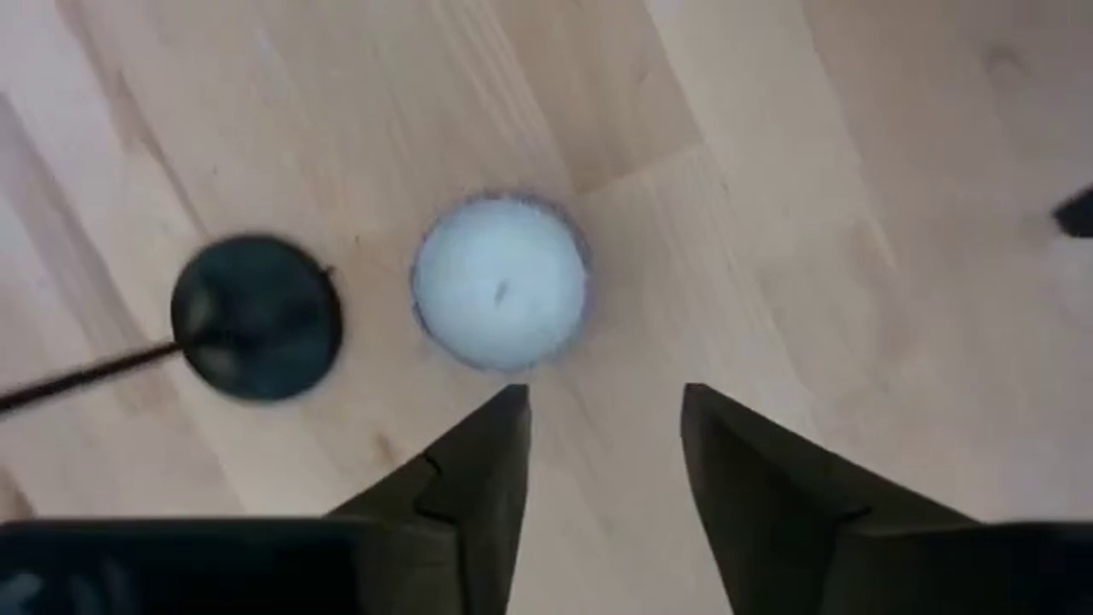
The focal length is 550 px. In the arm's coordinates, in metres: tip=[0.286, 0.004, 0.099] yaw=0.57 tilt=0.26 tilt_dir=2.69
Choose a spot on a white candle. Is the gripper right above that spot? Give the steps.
White candle: pixel (504, 281)
Spot straight below the gripper: (613, 324)
Offset right in the picture ≈ -0.036 m
Offset up in the picture ≈ 0.018 m
Picture right, in the arm's axes = (cos(yaw), sin(yaw)) = (cos(0.57), sin(0.57)) = (0.842, 0.540)
Picture up, in the arm's axes = (-sin(yaw), cos(yaw)) = (-0.540, 0.842)
Move = offset right * picture right + offset up * picture up = -0.036 * (0.842, 0.540) + 0.018 * (-0.540, 0.842) = (-0.040, -0.004) m
New position = tip + move = (0.286, 0.004) + (-0.040, -0.004) = (0.246, 0.000) m
Length of the move = sqrt((-0.040)^2 + (-0.004)^2) = 0.040 m
Lined up (within 0.02 m)? 0.040 >= 0.02, so no
